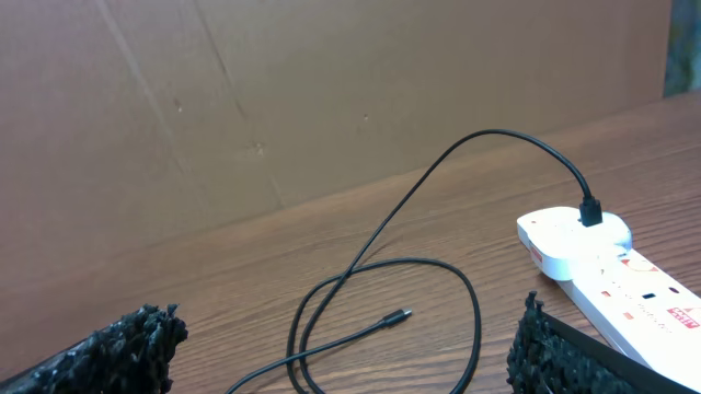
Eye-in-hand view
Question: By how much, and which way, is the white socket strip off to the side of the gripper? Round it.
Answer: right: 0.20 m

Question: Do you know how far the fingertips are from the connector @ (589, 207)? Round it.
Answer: 0.26 m

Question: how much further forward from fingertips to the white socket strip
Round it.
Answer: 0.12 m

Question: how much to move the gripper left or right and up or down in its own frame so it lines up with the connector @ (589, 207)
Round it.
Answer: right: 0.19 m, then down: 0.05 m

